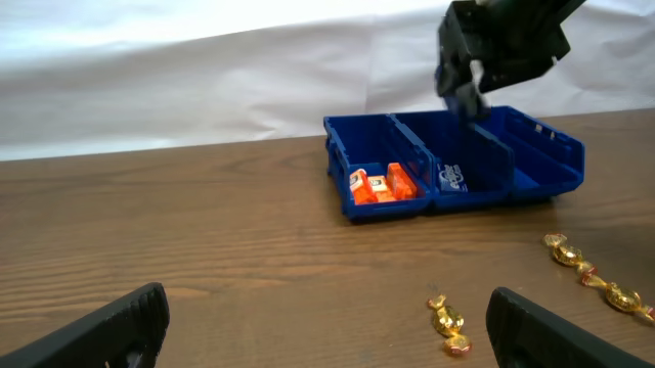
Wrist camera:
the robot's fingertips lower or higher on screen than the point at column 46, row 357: Higher
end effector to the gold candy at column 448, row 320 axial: 13.1 centimetres
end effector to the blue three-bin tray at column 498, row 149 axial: 31.9 centimetres
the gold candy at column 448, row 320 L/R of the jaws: Right
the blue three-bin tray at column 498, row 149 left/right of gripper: Right
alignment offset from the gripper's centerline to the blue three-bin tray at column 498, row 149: 19.5 centimetres to the right / 6.6 centimetres down
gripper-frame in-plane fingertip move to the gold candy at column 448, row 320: 9.8 centimetres to the right / 14.9 centimetres down
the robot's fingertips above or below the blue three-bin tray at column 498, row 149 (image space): Below
